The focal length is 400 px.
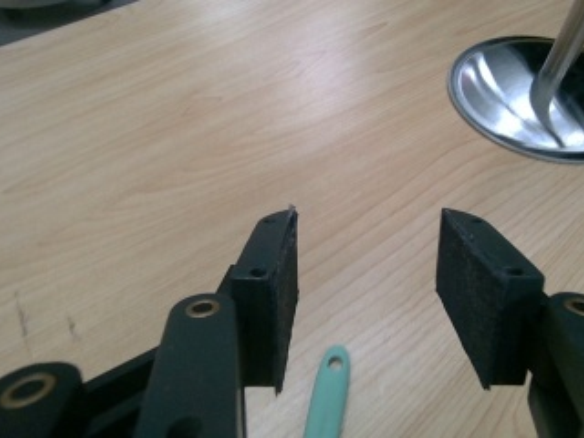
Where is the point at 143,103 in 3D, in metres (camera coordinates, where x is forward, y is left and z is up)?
(0.317, 0.114, 0.090)

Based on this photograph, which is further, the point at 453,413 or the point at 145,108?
the point at 145,108

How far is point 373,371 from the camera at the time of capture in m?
0.19

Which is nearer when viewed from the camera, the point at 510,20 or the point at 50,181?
the point at 50,181

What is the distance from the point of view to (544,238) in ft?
0.71

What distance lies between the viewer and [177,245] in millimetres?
239

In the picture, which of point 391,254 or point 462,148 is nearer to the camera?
point 391,254

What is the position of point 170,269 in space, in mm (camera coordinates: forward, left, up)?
(230, 68, -28)

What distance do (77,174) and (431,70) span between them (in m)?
0.27

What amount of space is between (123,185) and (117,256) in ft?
0.18

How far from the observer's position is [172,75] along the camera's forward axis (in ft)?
1.09

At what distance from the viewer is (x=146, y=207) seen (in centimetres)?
25.8

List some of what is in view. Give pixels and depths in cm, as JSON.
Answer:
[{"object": "handle", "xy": [327, 398], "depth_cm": 17.7}]

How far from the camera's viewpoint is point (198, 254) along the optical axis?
23.4 centimetres

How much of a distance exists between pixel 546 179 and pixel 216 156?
0.22 metres

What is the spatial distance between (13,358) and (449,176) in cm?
26.3

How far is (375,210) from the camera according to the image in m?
0.24

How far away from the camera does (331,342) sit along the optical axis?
7.74 inches
